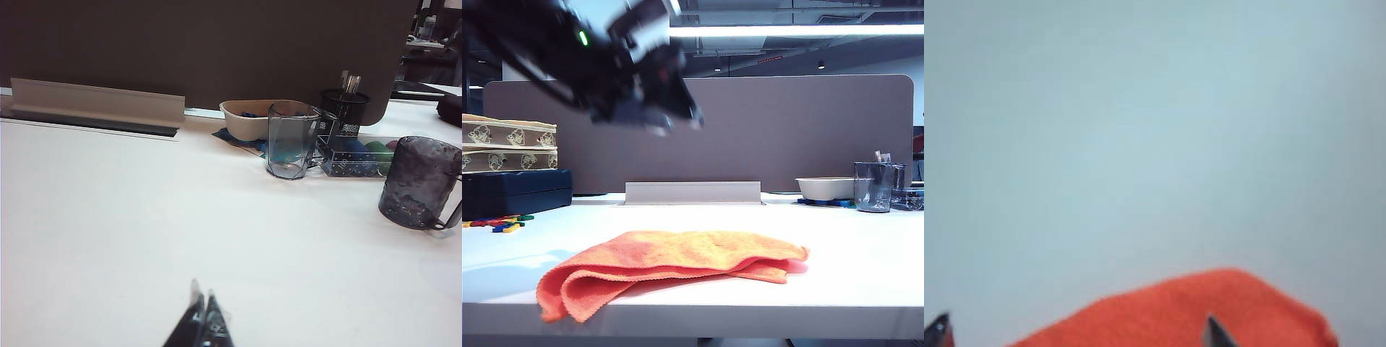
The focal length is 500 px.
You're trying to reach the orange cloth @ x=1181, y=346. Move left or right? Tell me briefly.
To line up with the orange cloth @ x=1181, y=346, the gripper must shift right.
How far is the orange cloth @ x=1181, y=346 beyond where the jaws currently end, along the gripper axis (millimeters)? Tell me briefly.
Looking down the gripper's axis, the fingertips are behind the orange cloth @ x=1181, y=346 by 98 millimetres.
